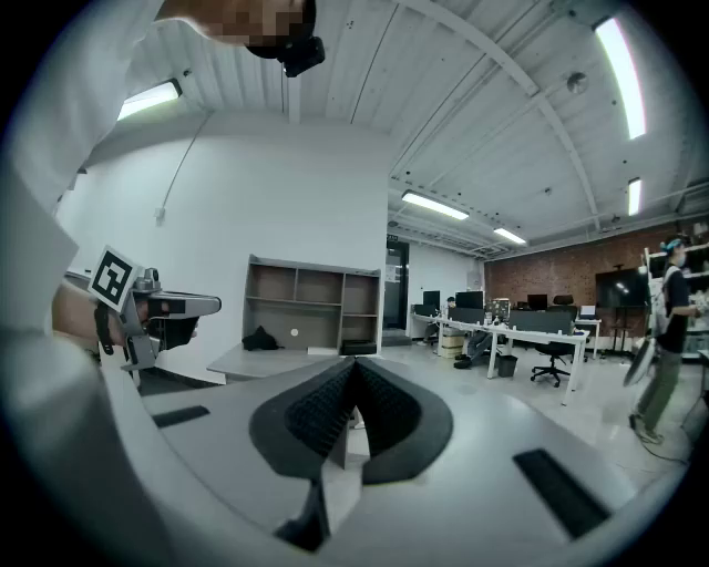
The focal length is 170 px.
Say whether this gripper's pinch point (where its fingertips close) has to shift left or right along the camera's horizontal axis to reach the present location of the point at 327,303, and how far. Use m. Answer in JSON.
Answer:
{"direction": "left", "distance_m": 0.189}

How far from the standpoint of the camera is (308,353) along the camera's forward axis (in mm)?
996

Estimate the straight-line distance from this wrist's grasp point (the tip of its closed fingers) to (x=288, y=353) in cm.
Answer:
103.8

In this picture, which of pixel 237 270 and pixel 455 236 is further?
pixel 455 236

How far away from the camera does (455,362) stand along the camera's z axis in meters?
2.542

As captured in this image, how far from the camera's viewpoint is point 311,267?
109.0 centimetres

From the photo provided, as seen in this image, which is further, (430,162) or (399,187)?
(399,187)

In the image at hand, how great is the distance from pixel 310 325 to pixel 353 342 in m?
0.330

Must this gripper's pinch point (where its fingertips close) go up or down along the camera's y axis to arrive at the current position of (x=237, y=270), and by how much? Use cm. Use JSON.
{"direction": "up", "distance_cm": 10.0}

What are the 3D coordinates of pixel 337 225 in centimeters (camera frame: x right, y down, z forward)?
(-15.4, -40.5, 125.7)

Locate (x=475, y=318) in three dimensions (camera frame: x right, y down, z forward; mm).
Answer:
(1970, 680, 2397)

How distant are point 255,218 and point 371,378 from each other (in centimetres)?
134.9

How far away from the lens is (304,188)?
120.9cm

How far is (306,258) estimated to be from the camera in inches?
45.97

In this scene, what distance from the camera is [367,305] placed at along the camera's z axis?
1252 millimetres

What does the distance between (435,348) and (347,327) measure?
3.476 m

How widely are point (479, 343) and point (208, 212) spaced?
410.7cm

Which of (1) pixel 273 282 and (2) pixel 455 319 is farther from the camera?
(2) pixel 455 319

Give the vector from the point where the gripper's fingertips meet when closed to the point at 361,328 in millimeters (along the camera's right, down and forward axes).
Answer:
(41, 330, 1118)

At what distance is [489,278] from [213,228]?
261.04 inches

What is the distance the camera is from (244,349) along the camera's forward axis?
0.890 m

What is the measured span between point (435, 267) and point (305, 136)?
14.885 feet

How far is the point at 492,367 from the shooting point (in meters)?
1.947

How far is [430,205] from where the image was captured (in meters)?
2.208

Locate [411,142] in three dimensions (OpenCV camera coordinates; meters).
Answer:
(0.653, -1.629, 1.634)

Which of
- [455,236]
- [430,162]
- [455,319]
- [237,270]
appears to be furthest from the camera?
[455,236]

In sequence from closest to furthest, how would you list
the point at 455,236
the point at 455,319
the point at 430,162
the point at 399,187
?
the point at 430,162
the point at 399,187
the point at 455,319
the point at 455,236
